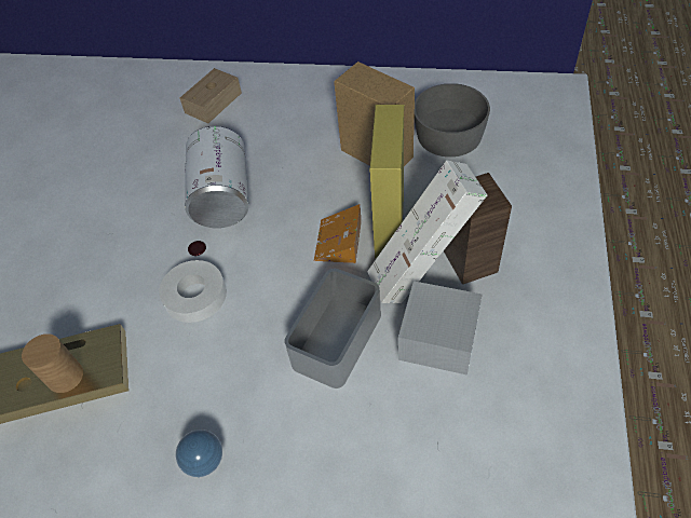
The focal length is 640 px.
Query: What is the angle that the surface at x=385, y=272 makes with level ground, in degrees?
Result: 58
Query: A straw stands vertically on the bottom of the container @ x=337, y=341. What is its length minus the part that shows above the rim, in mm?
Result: 46
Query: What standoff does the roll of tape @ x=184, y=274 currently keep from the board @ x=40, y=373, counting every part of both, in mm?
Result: 49
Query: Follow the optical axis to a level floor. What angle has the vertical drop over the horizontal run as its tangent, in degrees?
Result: 53
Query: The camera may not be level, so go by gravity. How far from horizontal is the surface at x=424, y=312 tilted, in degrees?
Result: 0
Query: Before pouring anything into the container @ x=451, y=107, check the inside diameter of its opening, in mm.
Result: 92
